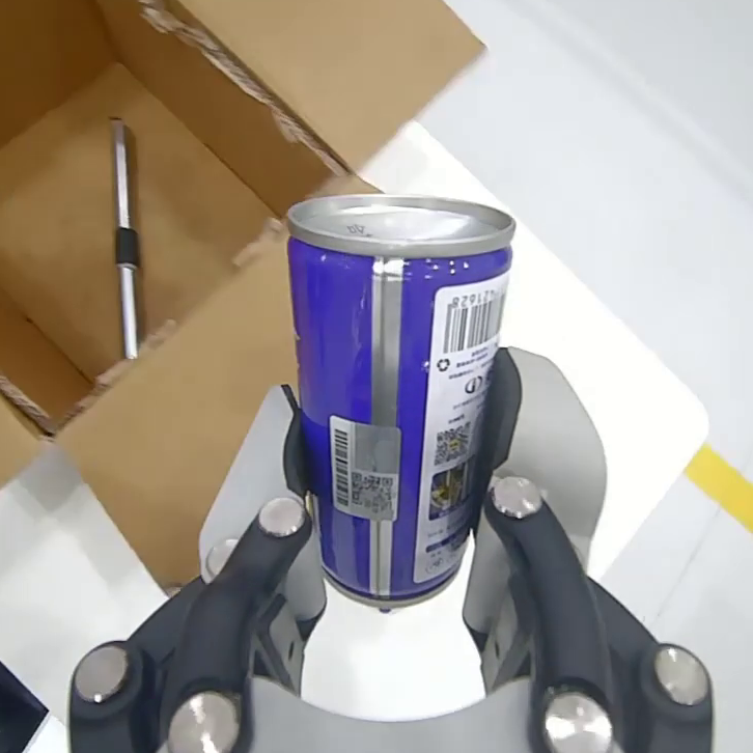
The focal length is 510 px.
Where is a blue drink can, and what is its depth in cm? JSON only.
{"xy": [398, 397], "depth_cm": 9.2}
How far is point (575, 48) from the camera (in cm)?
134.8
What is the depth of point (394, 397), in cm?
9.2
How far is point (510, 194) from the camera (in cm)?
121.4
